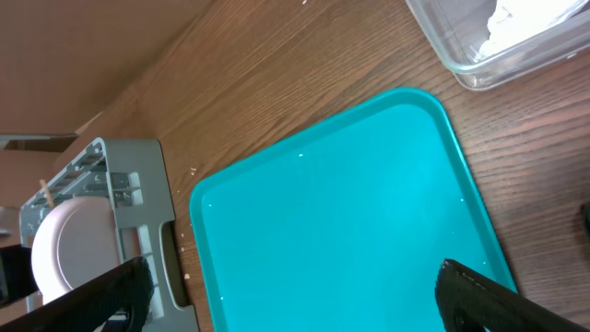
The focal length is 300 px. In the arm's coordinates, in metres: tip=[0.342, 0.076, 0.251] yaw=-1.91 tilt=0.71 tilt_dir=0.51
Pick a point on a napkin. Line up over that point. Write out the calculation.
Napkin: pixel (516, 19)
Where the gripper would land: (428, 202)
Offset right in the picture ≈ 0.073 m
Offset up in the picture ≈ 0.158 m
Picture right, in the arm's axes = (cos(yaw), sin(yaw)) = (cos(-1.91), sin(-1.91)) = (-0.333, -0.943)
Picture up, in the arm's axes = (-sin(yaw), cos(yaw)) = (0.943, -0.333)
Move = offset right × picture right + offset up × picture up = 0.073 × (-0.333, -0.943) + 0.158 × (0.943, -0.333) = (0.125, -0.121) m
New position = tip + move = (0.342, 0.076) + (0.125, -0.121) = (0.467, -0.045) m
Length of the move = √(0.125² + (-0.121)²) = 0.174 m
Lined up to begin with (within 0.02 m)? 0.174 ≥ 0.02, so no
